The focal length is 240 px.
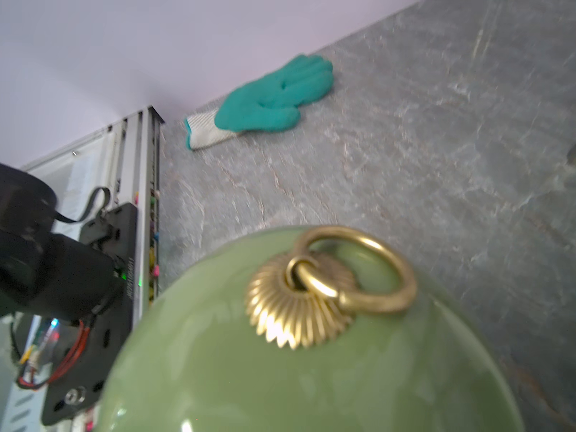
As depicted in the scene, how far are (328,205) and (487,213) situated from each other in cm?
13.4

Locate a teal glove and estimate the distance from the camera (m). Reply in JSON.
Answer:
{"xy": [274, 100], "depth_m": 0.328}

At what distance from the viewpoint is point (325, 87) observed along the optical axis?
0.318 m

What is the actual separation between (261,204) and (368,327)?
205 millimetres

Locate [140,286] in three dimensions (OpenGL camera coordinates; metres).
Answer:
(-0.153, -0.068, -0.264)

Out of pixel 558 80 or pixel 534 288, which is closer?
pixel 534 288

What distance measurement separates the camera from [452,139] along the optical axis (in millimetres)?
236

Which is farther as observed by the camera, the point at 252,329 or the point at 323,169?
the point at 323,169

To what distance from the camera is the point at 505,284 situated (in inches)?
6.56

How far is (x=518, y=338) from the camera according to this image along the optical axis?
0.494 ft

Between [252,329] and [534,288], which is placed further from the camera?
[534,288]

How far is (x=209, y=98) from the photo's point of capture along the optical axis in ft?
1.500

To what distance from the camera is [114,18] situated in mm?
346

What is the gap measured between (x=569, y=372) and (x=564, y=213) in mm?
108

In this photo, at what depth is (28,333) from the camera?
0.231 metres

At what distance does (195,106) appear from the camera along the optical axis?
0.462m

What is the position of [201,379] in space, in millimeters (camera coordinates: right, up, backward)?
(-23, -41, -67)

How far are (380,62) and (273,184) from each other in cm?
22.8
